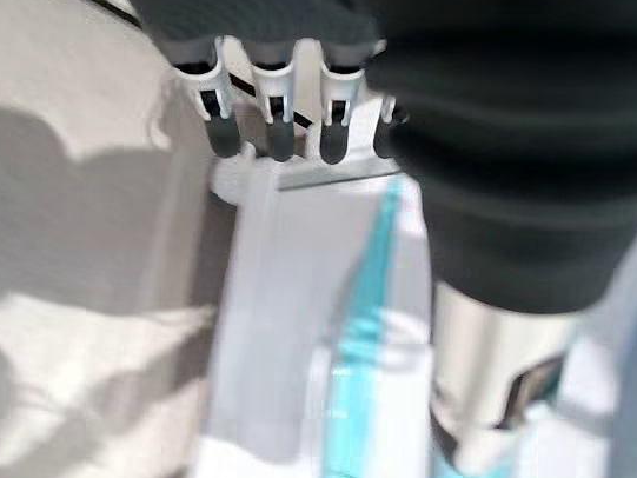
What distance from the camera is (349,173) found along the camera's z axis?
41.2 centimetres

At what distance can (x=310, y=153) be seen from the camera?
1.536 feet

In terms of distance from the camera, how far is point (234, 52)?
0.661 meters

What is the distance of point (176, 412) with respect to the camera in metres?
0.595

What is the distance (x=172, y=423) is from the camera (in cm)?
59.0

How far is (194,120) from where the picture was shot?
655 millimetres

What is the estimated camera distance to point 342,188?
0.414 metres
